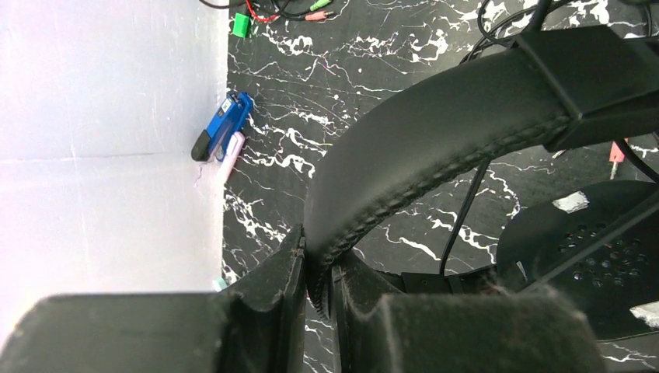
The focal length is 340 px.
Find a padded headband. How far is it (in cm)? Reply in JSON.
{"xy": [483, 110], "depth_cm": 7.4}
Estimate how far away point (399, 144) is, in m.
0.081
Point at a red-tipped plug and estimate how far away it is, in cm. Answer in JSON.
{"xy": [319, 15], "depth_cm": 43.7}
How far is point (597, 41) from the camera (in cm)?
7.7
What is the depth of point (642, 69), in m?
0.071
